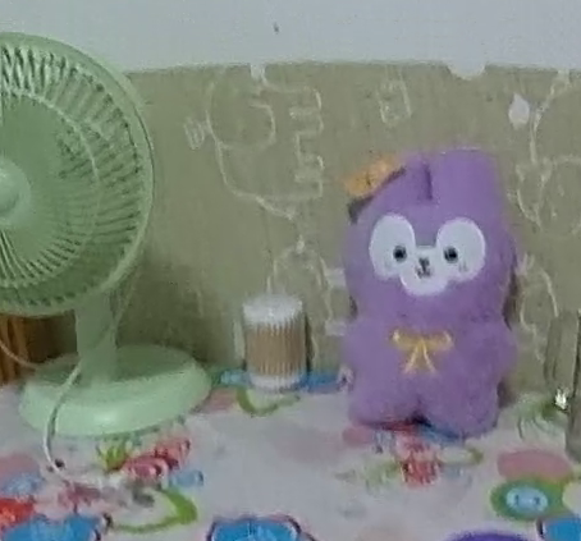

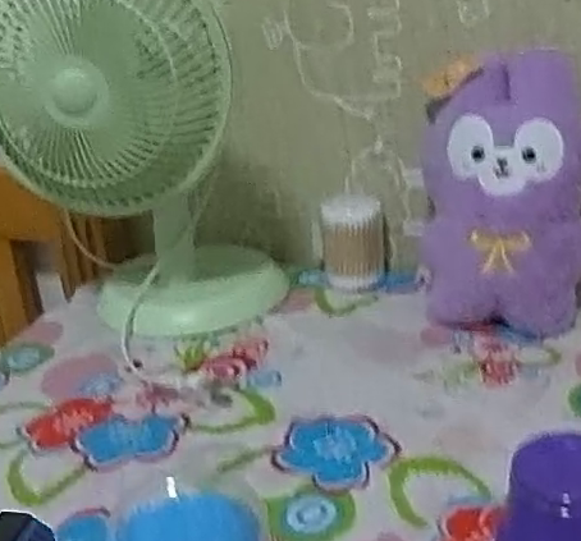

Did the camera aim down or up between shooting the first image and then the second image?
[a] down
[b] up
a
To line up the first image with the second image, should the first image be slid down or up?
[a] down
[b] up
b
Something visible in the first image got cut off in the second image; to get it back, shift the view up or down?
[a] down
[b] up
b
